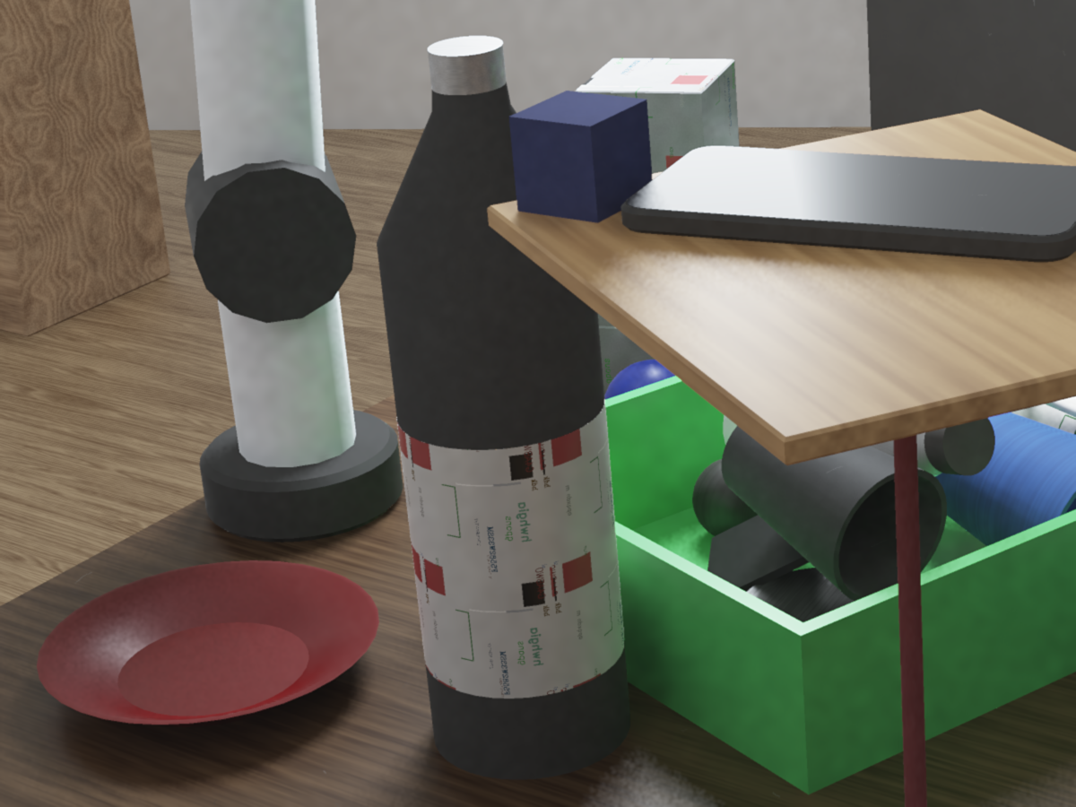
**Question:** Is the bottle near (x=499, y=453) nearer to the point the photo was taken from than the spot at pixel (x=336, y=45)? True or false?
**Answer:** true

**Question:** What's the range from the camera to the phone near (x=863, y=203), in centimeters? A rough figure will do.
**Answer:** 75

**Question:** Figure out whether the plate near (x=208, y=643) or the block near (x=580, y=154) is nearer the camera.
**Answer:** block

